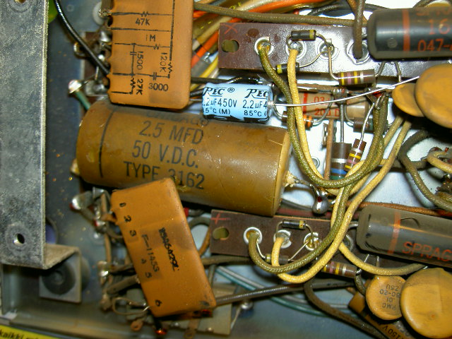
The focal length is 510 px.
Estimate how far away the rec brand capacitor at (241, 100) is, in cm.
14.5
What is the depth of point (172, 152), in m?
0.137
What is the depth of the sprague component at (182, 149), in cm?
15.0
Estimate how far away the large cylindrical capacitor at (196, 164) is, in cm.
15.0
